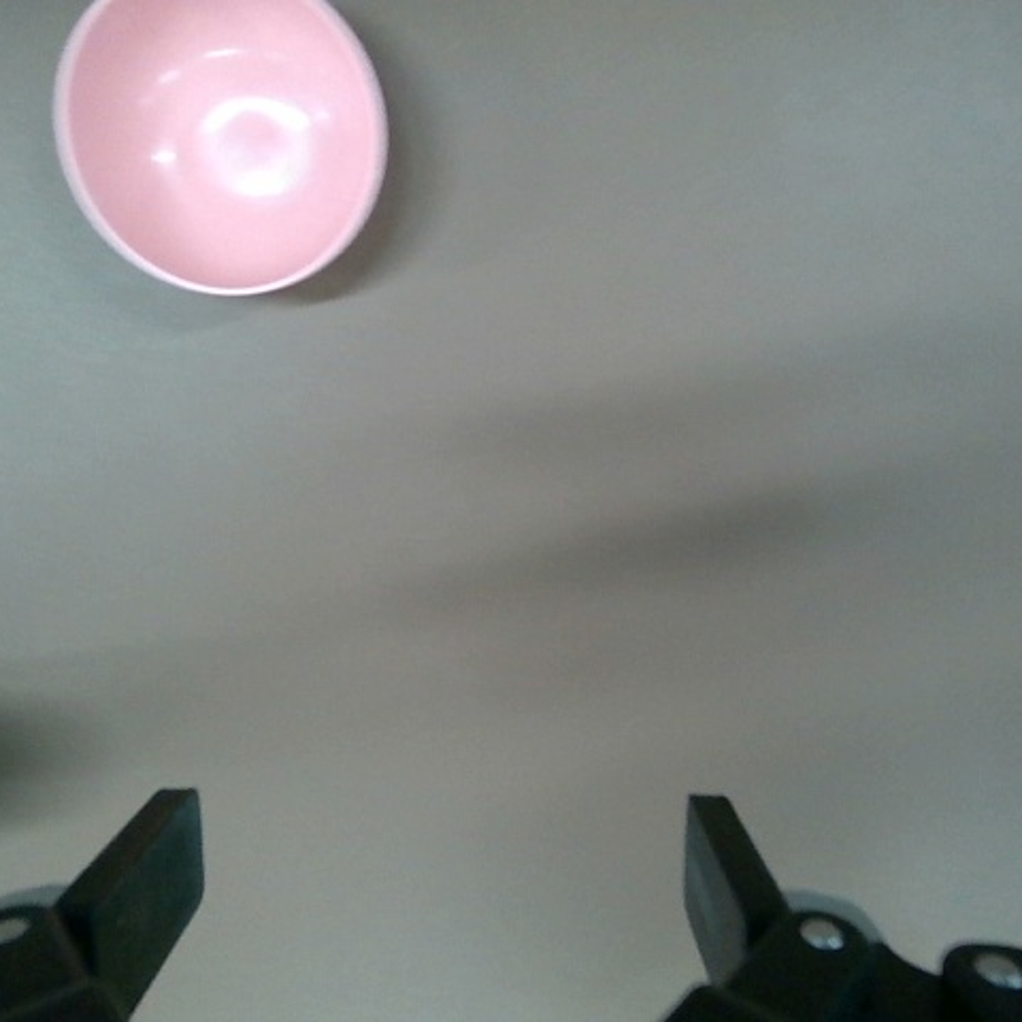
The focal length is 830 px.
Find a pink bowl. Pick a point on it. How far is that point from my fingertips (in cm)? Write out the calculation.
Where the fingertips would meet: at (451, 814), depth ≈ 16.4 cm
Pink bowl: at (220, 139), depth ≈ 39.0 cm
Forward = object depth − fingertip depth = 39.0 − 16.4 = 22.6 cm
Right of the fingertips ≈ -12.5 cm
Down from the fingertips ≈ -23.9 cm
Total distance = √(forward² + right² + down²) = √(22.6² + (-12.5)² + (-23.9)²) = 35.2 cm
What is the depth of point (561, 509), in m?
0.459
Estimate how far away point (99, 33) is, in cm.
34.3
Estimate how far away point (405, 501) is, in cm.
45.1
